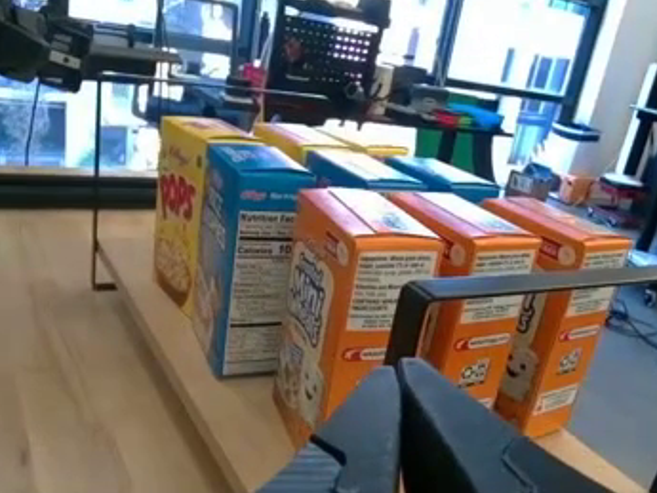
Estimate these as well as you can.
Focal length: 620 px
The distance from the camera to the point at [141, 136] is 3436 millimeters.
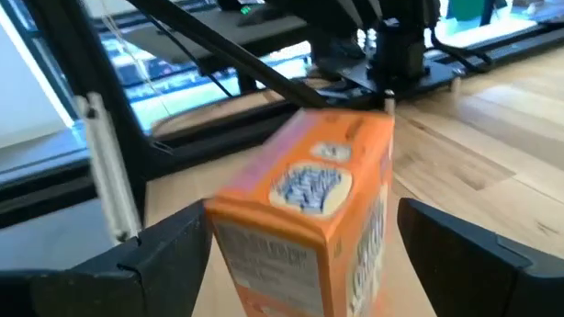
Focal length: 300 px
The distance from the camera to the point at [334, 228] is 80 millimeters.
